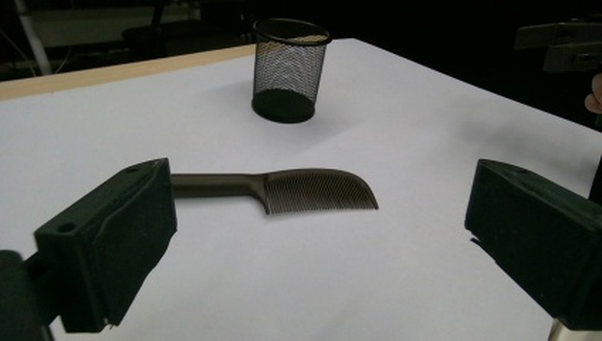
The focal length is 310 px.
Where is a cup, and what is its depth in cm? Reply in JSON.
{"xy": [300, 64], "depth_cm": 33.3}
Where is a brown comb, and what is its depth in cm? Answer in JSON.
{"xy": [293, 189], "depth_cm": 27.8}
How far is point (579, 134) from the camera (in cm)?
48.6
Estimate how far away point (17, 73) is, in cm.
157.0
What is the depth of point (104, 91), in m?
0.38
